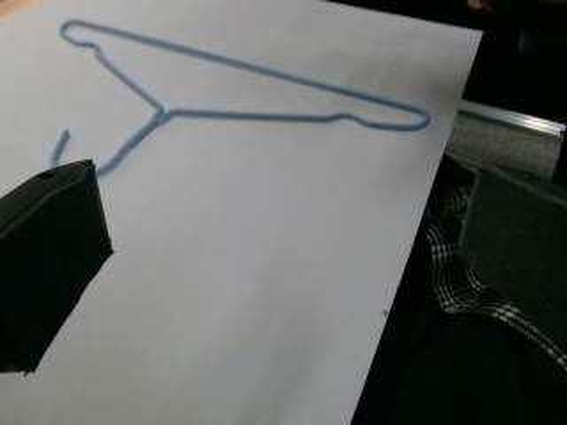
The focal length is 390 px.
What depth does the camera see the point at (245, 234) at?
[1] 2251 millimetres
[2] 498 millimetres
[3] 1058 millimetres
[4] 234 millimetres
4

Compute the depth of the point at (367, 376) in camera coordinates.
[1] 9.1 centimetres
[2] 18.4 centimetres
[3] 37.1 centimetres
2

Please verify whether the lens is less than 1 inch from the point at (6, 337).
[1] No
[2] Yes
1

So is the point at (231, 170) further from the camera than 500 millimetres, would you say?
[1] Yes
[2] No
2

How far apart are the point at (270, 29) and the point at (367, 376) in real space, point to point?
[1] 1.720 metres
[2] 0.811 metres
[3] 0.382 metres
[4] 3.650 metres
3

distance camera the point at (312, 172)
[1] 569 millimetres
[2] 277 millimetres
2

